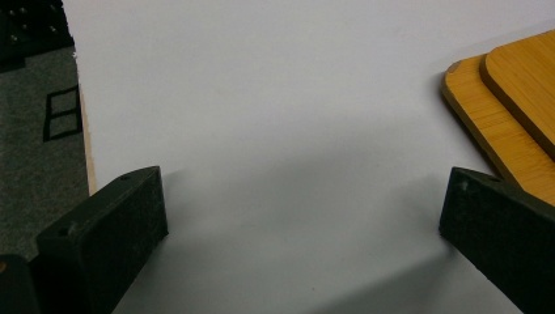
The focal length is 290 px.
Input: How far does the trivets @ (511,111) lie from the point of view of this shot? (Unit: meters) Format: JSON
Output: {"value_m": 0.106}
Input: Can you estimate how far the spot at (505,47) is from the trivets @ (511,111)? (Unit: meters) Format: JSON
Output: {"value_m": 0.030}
Input: Depth-wise, the spot at (90,38) or the spot at (166,244): which comes first? Format: JSON
Output: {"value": "spot at (166,244)"}
Input: So how far away from us is the spot at (178,276) in this picture? (Unit: meters) Format: JSON
Output: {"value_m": 0.092}
Input: Pick the farther one: the spot at (15,110) or the spot at (505,47). Format: JSON
Output: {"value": "spot at (15,110)"}
Input: Which is closer to the camera if you compare the spot at (279,130) and the spot at (29,26)? Format: JSON
Output: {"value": "spot at (279,130)"}
